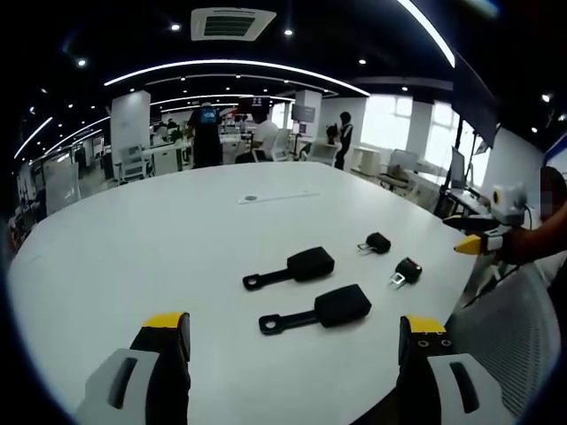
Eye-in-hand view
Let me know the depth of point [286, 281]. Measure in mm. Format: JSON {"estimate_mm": 309}
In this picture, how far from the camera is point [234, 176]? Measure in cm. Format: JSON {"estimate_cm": 83.1}
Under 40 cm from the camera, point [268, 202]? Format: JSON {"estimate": false}
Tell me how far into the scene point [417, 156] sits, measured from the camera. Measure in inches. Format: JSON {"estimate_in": 102.7}
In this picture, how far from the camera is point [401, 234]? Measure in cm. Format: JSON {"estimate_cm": 49.0}
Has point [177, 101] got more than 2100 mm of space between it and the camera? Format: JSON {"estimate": true}
